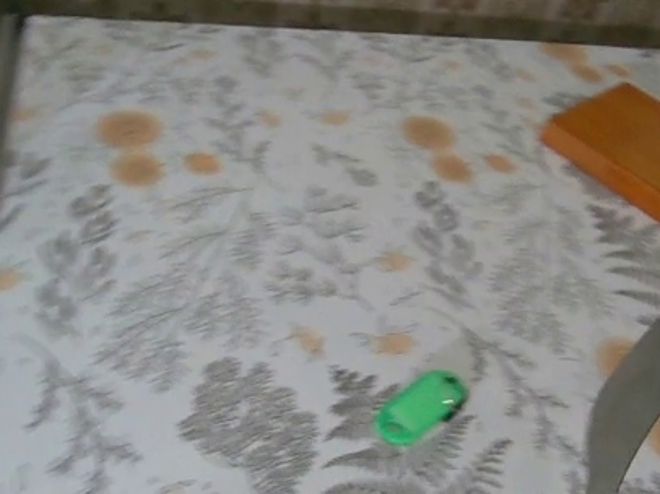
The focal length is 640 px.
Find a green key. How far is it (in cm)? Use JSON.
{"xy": [421, 405], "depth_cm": 29.2}
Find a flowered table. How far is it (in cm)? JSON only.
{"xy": [150, 234], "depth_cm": 34.3}
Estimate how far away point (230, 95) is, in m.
0.443
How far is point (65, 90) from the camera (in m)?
0.415
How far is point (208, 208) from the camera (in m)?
0.364
